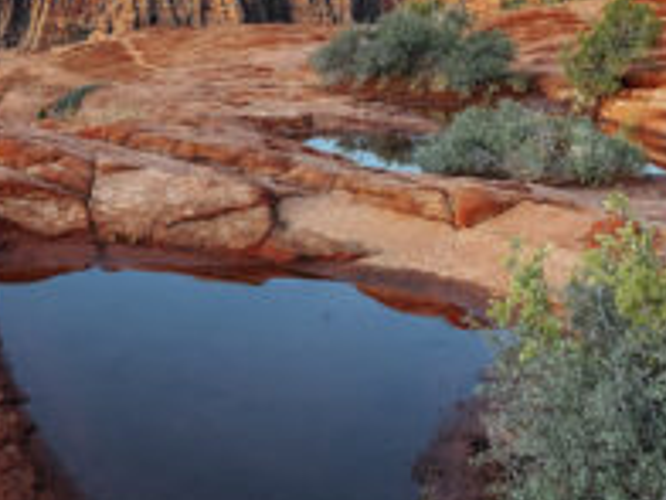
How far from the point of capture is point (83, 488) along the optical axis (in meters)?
5.34

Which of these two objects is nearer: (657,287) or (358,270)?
(657,287)

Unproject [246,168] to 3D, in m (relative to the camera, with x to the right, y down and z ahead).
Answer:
(-1.34, -1.21, 11.12)

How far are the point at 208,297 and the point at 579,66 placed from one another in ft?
52.2

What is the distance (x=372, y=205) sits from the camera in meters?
10.3

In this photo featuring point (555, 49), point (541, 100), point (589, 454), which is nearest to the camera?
point (589, 454)

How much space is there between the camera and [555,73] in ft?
81.6

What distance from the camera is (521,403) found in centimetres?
552

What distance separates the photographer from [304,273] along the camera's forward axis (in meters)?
9.39

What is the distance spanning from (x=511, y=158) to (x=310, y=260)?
5.41 meters

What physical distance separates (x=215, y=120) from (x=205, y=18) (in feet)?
191

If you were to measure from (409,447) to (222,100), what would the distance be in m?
17.8

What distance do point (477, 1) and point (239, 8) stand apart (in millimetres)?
21484

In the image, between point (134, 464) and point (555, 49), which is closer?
point (134, 464)

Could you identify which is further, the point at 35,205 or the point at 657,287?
the point at 35,205

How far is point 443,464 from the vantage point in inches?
244

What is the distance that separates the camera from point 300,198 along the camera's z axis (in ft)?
33.9

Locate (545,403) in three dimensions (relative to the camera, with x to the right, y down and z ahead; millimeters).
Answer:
(1219, 892, 5300)

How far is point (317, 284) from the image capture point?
30.1ft

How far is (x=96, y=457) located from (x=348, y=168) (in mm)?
6304

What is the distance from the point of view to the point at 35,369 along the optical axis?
21.7 feet

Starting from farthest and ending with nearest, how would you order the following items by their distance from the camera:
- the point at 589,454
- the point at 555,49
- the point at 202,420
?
the point at 555,49, the point at 202,420, the point at 589,454

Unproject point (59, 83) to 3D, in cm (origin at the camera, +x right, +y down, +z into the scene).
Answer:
(-1104, -666, 2924)
